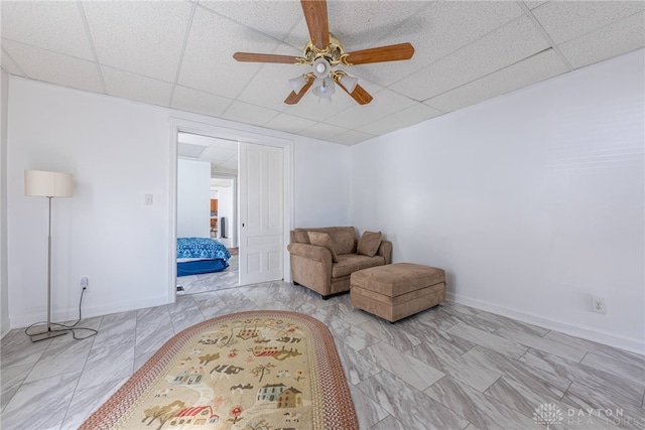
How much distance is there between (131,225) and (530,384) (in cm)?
403

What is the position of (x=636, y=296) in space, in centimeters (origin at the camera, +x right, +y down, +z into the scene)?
(260, 68, 205)

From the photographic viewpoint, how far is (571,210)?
2.36 metres

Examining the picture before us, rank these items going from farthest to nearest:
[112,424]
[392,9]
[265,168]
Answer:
[265,168], [392,9], [112,424]

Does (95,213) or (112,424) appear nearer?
(112,424)

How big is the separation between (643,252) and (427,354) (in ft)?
6.42

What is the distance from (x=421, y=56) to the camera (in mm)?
2109

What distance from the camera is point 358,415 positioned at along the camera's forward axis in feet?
4.65

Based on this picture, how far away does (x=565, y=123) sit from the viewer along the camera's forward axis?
7.86ft

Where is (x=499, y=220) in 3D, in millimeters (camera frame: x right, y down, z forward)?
(2029, 58, 2840)

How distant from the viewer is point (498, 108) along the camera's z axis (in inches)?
112

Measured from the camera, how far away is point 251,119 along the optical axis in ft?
11.6

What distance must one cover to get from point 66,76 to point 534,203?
4881 mm

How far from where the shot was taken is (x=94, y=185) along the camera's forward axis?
2.77 meters

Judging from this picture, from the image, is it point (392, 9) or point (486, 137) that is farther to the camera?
point (486, 137)

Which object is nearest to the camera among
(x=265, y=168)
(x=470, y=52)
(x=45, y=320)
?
(x=470, y=52)

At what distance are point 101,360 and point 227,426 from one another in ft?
4.54

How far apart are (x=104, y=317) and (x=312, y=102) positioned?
3.39m

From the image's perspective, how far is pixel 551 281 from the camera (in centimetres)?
247

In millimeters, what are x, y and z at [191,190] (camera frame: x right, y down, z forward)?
(-3701, -686, 7020)

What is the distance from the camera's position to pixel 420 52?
2057 millimetres

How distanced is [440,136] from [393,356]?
2.84 meters
